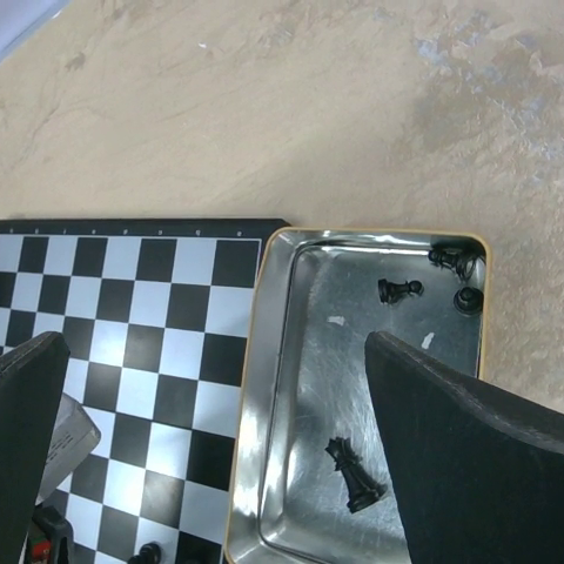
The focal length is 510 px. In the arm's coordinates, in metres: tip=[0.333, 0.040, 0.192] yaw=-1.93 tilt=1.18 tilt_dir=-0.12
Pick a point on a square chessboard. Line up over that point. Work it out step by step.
Square chessboard: at (139, 284)
Where the gripper would land: (364, 373)
Gap right in the image ≈ -0.151 m
Gap up in the image ≈ 0.066 m
Image right, in the arm's axes = (cos(yaw), sin(yaw)) = (cos(-1.93), sin(-1.93)) = (-0.352, -0.936)
Image up, in the arm's axes = (-sin(yaw), cos(yaw)) = (0.936, -0.352)
Move = gap right × image right + gap up × image up = -0.151 × (-0.352, -0.936) + 0.066 × (0.936, -0.352) = (0.115, 0.118) m
Goal = tip + move = (0.333, 0.040) + (0.115, 0.118) = (0.448, 0.158) m
Distance to move = √(0.115² + 0.118²) = 0.165 m
Lined up already (within 0.02 m)? 0.165 ≥ 0.02, so no
